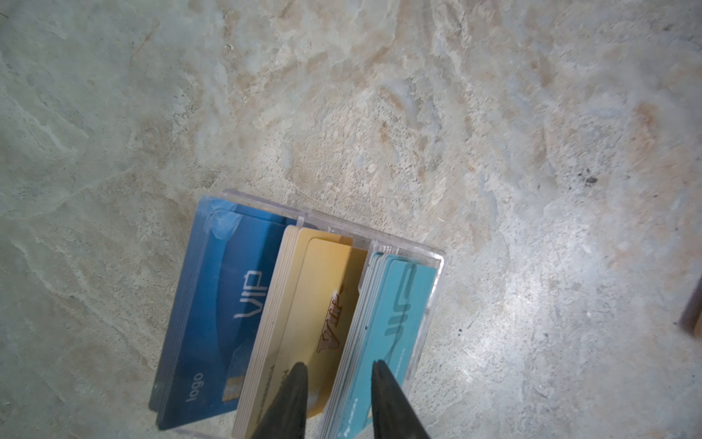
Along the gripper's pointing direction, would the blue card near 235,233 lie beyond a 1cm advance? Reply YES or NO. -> YES.
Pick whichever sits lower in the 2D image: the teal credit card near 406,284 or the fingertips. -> The fingertips.
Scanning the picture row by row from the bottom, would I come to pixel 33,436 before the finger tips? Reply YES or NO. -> YES.
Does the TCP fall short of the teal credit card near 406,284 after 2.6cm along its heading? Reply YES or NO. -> YES.
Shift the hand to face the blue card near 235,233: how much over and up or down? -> 4.1cm left and 4.3cm up.
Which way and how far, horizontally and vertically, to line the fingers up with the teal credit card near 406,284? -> 3.6cm right and 0.9cm up.
